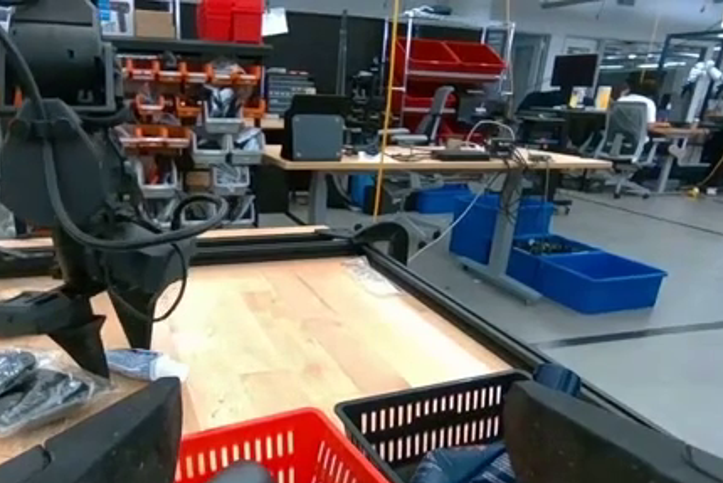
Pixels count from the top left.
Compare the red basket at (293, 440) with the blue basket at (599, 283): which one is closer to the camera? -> The nearer one is the red basket.
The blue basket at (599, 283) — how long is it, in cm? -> Around 64 centimetres long.
